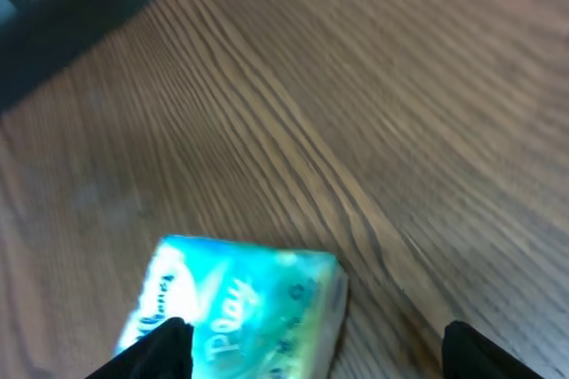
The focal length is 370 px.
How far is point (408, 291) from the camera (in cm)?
13.8
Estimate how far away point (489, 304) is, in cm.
12.9
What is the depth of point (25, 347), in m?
0.175
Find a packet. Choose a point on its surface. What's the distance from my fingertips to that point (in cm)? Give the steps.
Where the fingertips would meet: at (325, 338), depth ~ 9.5 cm
Packet: at (238, 319), depth ~ 12.2 cm
Ahead = object depth - fingertip depth = 12.2 - 9.5 = 2.7 cm
Right of the fingertips ~ -2.9 cm
Down from the fingertips ~ 0.4 cm
Total distance = sqrt(ahead**2 + right**2 + down**2) = sqrt(2.7**2 + (-2.9)**2 + 0.4**2) = 4.0 cm
